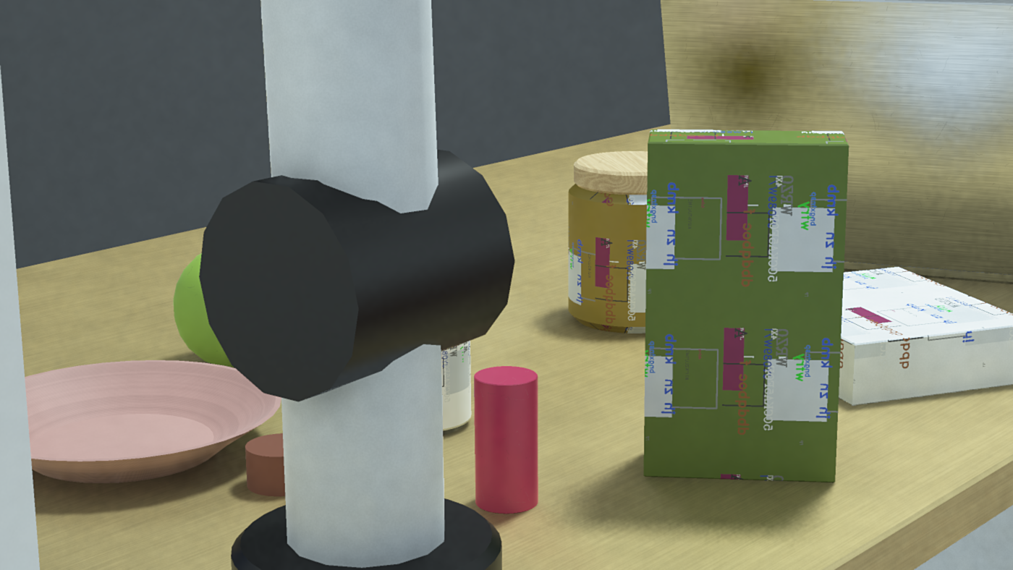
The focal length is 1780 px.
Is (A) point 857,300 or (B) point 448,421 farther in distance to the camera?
(A) point 857,300

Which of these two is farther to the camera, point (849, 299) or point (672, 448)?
point (849, 299)

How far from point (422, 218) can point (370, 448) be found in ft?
0.305

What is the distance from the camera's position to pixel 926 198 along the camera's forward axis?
4.163 ft

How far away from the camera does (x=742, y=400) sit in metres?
0.891

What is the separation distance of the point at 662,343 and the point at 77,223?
2606 millimetres

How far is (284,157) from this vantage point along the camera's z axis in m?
0.683

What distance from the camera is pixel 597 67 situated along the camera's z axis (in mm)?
3571

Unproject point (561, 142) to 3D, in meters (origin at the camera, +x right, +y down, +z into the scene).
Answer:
(0.110, -0.287, 3.586)

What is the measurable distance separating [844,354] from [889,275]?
15.6 cm

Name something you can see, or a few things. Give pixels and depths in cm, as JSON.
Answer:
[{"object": "box", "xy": [918, 338], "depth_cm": 102.0}, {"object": "cylinder", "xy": [506, 439], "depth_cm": 85.0}]

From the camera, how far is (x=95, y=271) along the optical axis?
133.9cm

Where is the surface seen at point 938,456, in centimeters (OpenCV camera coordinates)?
(22.7, 9.0, 93.4)

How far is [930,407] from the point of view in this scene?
3.320 feet

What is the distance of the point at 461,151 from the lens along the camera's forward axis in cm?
352.8

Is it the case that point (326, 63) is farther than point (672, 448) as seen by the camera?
No

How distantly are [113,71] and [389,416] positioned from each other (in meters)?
2.715

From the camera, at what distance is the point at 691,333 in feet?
2.906
